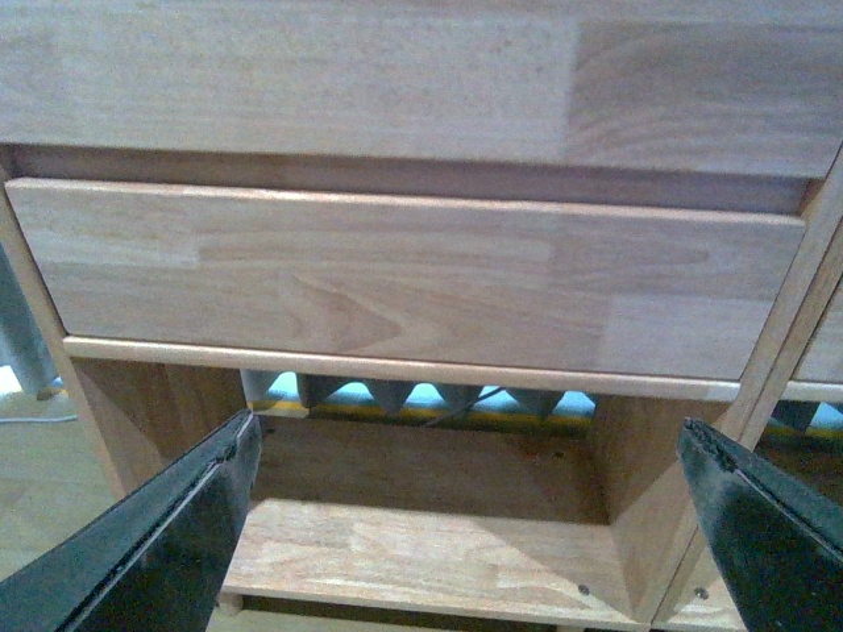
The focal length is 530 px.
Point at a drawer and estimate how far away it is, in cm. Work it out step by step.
Pixel: (397, 277)
Edges: (34, 255), (772, 298)
Apparent span = √((772 - 34)² + (298 - 255)²) = 739 px
Real span ≈ 54.1 cm
Depth = focal length · real span / apparent span = 530 · 54.1 / 739 = 38.8 cm
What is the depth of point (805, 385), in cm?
41.0
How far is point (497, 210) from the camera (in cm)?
34.5
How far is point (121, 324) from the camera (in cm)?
42.4
